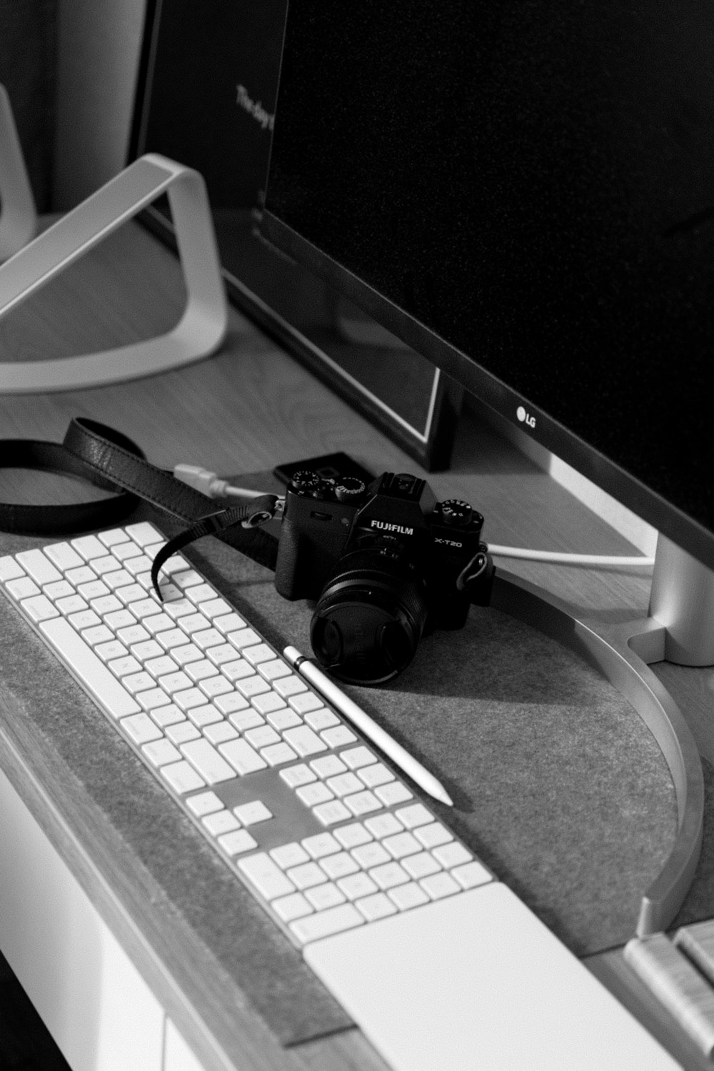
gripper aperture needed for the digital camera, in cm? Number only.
11.5
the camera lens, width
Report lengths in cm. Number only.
6.9
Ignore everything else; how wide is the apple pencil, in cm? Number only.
0.8
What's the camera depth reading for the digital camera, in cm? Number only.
103.1
